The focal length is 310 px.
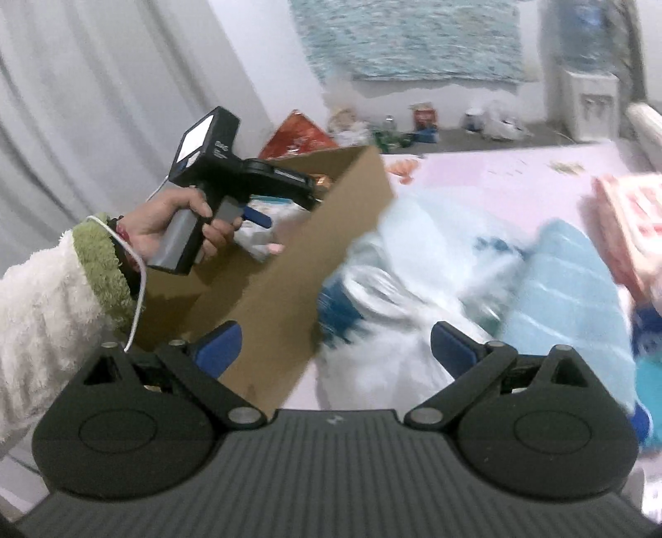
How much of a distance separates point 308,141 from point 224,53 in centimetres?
63.8

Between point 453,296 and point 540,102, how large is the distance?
5.485ft

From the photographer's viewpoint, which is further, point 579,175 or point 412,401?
point 579,175

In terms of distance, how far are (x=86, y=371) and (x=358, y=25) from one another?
185.2cm

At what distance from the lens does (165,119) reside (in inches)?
49.56

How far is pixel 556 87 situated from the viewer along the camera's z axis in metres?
1.14

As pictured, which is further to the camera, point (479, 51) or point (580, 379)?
point (479, 51)

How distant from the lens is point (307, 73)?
1601mm

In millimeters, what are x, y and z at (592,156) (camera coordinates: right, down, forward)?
(433, -165, 372)

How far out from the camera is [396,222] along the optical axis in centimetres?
27.4

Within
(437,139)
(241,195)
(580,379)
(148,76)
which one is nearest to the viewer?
(580,379)

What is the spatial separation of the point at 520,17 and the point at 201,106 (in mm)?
1716

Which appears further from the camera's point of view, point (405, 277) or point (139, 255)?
point (139, 255)

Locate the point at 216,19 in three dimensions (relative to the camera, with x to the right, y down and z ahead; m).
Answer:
(-0.559, -1.095, 1.062)

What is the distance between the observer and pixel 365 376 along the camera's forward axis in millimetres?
216

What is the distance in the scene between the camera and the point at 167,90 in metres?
1.24

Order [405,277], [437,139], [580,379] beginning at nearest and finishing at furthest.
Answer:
[580,379]
[405,277]
[437,139]

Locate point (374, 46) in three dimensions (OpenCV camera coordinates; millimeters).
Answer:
(213, -1145, 1439)

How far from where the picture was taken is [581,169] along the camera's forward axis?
369 millimetres

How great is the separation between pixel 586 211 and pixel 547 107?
1435 mm

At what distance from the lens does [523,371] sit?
2.94 inches

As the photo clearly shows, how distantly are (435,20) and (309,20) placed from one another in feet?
2.38

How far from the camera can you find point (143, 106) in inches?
45.40
